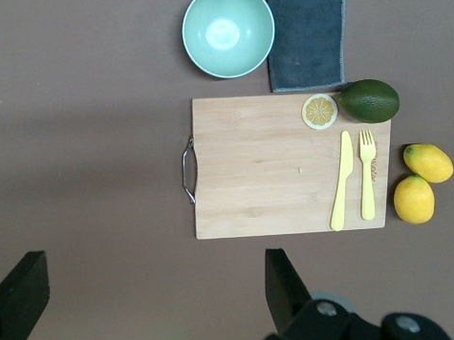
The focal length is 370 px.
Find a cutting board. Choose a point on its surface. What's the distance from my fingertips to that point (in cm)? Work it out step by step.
Where the fingertips would meet: pixel (157, 255), depth ≈ 16.4 cm
Cutting board: pixel (268, 169), depth ≈ 60.4 cm
Ahead = object depth - fingertip depth = 60.4 - 16.4 = 44.0 cm
Right of the fingertips ≈ 15.2 cm
Down from the fingertips ≈ 2.0 cm
Straight-line distance = sqrt(ahead^2 + right^2 + down^2) = sqrt(44.0^2 + 15.2^2 + 2.0^2) = 46.6 cm
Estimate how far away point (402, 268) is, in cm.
65.6
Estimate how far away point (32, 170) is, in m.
0.593
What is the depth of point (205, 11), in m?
0.549
